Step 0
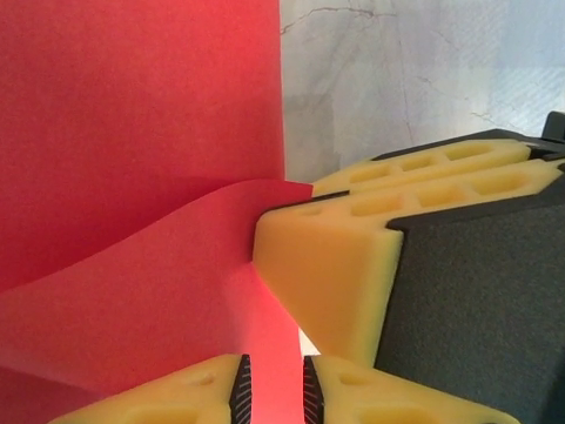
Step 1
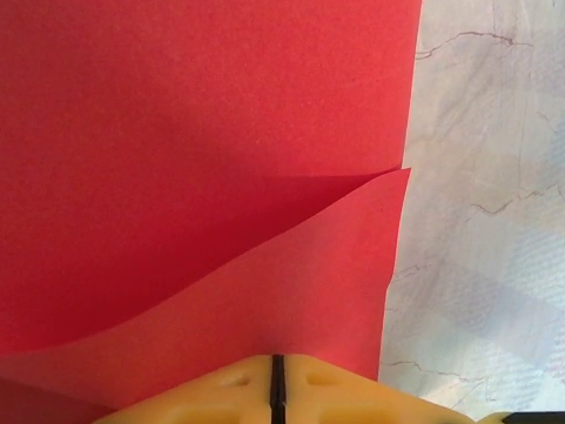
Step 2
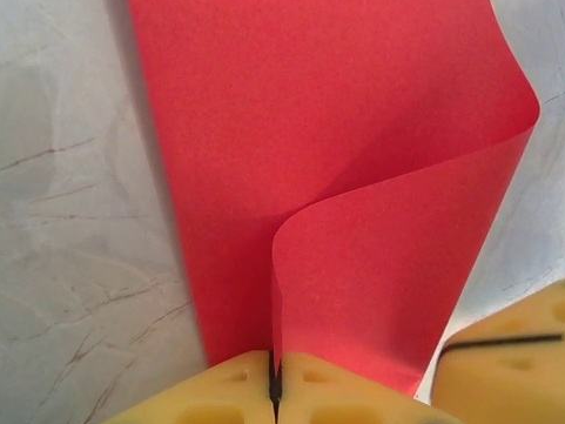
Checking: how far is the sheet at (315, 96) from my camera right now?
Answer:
9.3 centimeters
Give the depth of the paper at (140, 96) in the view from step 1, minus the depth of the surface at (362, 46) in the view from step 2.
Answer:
-4.1 centimeters
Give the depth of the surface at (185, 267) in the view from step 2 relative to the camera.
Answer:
8.2 centimeters
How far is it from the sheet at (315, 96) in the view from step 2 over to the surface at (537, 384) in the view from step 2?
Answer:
6.3 centimeters
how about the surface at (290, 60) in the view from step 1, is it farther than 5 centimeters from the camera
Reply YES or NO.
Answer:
YES
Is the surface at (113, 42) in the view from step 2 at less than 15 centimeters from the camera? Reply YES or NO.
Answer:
YES
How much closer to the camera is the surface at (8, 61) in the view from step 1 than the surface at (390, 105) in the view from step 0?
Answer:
10.0 centimeters
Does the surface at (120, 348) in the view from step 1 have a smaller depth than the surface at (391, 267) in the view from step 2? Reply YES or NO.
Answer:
YES
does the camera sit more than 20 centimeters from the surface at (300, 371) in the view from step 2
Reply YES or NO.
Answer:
NO
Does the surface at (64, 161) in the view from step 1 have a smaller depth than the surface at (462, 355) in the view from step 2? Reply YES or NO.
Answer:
YES
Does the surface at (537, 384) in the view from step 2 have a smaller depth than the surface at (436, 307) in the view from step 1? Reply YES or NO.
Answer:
YES
